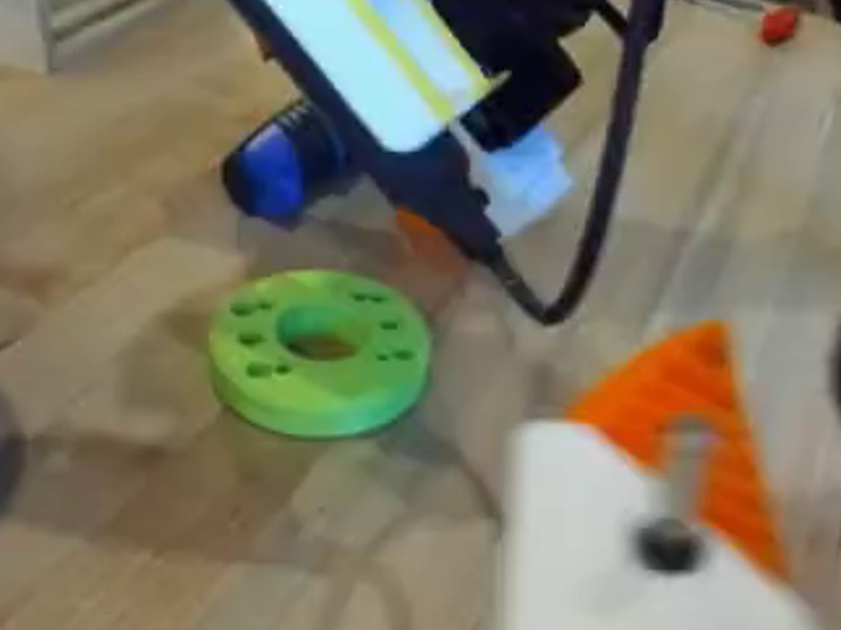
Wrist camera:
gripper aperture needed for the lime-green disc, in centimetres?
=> roughly 8.5 cm
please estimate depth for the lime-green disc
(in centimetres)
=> roughly 41.2 cm
